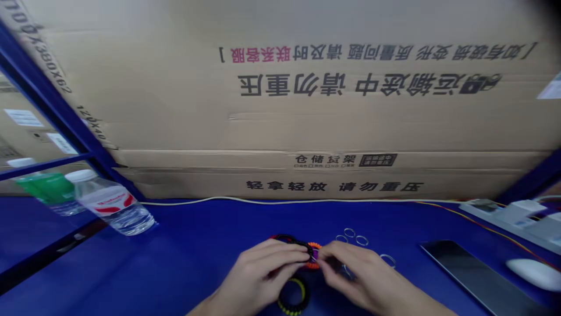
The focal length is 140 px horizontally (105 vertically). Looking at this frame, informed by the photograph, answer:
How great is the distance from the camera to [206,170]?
0.352m

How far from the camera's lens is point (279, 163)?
13.29 inches

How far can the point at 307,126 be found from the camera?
0.283 metres

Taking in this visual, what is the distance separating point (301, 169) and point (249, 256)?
23.5cm

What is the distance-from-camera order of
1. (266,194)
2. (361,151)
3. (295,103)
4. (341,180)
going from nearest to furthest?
(295,103)
(361,151)
(341,180)
(266,194)

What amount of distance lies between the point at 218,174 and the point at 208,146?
0.371 ft

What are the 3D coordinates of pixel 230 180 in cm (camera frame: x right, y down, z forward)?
(-14.2, 8.2, 39.5)

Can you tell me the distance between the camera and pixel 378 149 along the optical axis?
31.9cm

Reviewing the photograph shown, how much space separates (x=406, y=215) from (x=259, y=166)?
0.506 meters

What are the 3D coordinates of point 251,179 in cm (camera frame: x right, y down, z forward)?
(-8.1, 7.5, 39.0)

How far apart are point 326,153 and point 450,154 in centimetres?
29.9

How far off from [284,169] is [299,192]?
0.125 m

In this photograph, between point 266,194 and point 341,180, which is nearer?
point 341,180

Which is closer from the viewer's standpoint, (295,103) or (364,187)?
(295,103)

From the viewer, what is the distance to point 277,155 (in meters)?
0.323

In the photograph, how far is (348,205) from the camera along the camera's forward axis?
0.440 meters

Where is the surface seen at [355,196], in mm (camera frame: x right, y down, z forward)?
(233, 149, 422)

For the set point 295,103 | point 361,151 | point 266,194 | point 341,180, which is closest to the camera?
point 295,103

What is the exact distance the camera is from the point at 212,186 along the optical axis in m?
0.405

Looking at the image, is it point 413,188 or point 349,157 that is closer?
point 349,157

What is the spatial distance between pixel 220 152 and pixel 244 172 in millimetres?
93

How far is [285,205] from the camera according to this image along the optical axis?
443mm

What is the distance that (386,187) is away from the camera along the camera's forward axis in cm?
40.5
